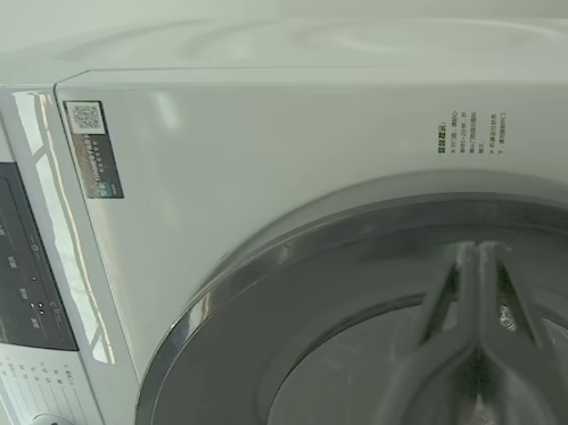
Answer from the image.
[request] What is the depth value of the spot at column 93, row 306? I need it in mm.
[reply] 454
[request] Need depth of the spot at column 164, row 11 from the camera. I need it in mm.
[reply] 1017
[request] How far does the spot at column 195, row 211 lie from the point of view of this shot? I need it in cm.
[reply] 40.8
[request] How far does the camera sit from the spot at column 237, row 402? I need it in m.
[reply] 0.426
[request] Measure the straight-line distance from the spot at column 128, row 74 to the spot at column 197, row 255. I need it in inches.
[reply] 4.9
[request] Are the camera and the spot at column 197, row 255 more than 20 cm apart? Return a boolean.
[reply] True
